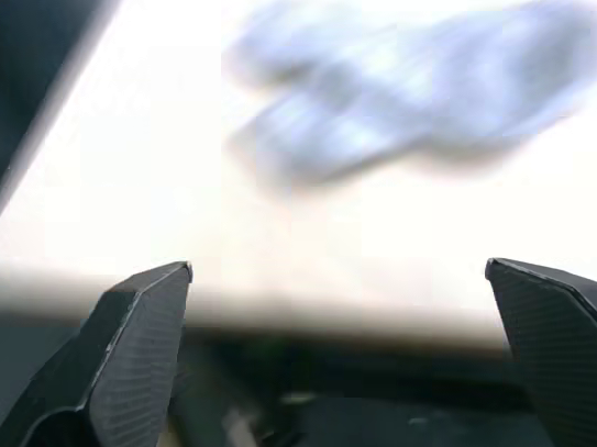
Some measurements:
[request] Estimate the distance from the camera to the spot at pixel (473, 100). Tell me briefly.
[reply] 21 centimetres or so.
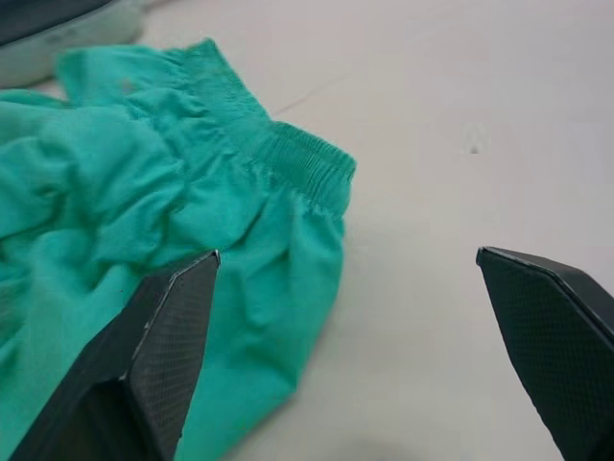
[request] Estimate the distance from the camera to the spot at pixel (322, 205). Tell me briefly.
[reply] 15 centimetres or so.
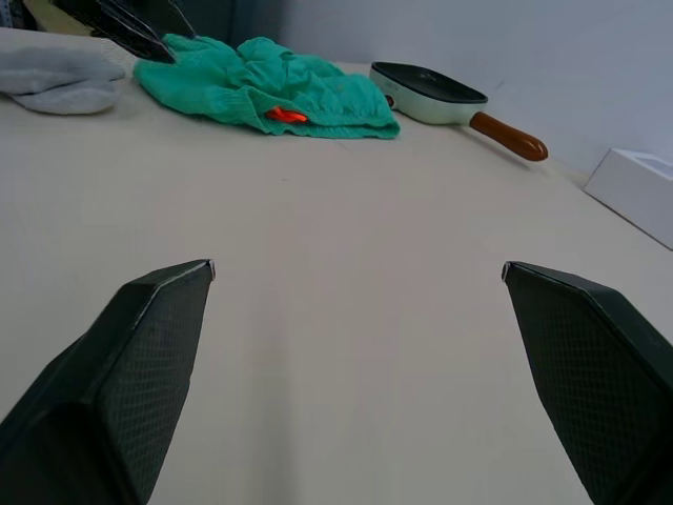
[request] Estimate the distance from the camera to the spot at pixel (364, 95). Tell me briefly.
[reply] 53 centimetres or so.
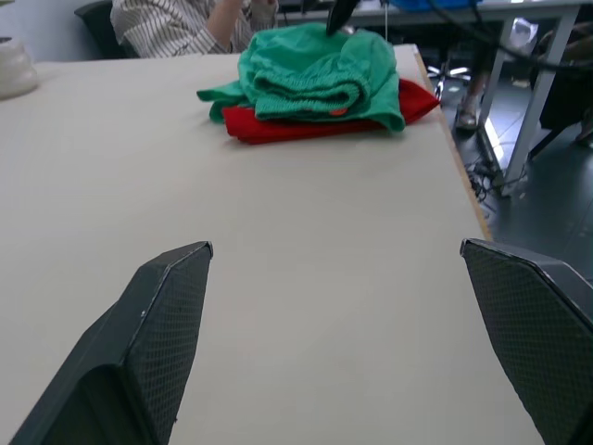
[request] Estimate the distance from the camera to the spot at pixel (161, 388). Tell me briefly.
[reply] 7 centimetres or so.
